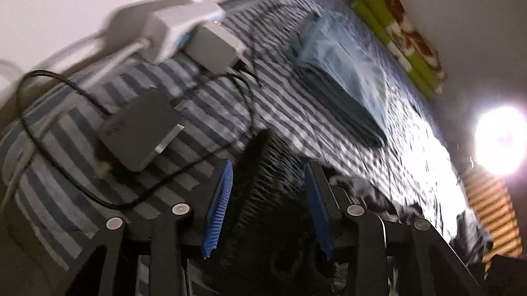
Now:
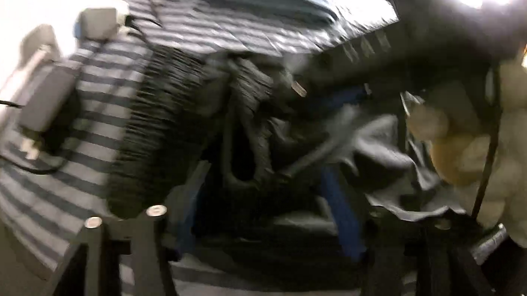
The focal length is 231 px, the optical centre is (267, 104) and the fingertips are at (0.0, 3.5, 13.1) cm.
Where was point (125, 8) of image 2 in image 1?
[241, 52]
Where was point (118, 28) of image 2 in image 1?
[225, 67]
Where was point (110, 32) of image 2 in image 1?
[216, 67]
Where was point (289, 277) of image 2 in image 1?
out of view
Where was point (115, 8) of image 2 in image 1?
[235, 49]
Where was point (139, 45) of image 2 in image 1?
[238, 101]
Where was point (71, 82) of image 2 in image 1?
[179, 124]
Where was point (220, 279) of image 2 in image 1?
out of view
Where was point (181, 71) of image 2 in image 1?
[290, 173]
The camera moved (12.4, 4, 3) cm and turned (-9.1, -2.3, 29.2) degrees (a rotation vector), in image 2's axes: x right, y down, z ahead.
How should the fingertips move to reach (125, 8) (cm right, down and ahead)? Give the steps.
Same point in image 1: (241, 52)
Lens distortion: too large to triangulate
Estimated depth ≈ 23.8 cm
Right of the camera ≈ -18.5 cm
Down from the camera ≈ -12.5 cm
Offset = (right, down, depth) − fingertips = (-18.5, -12.5, 23.8) − (0.0, 3.5, 13.1) = (-18.5, -16.0, 10.7) cm
If I closed now, would that point be between the fingertips? no
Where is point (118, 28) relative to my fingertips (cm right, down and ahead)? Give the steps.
Same point in image 1: (225, 67)
Lens distortion: too large to triangulate
Estimated depth ≈ 23.7 cm
Right of the camera ≈ -19.1 cm
Down from the camera ≈ -9.7 cm
Offset = (right, down, depth) − fingertips = (-19.1, -9.7, 23.7) − (0.0, 3.5, 13.1) = (-19.1, -13.2, 10.6) cm
If I closed now, would that point be between the fingertips? no
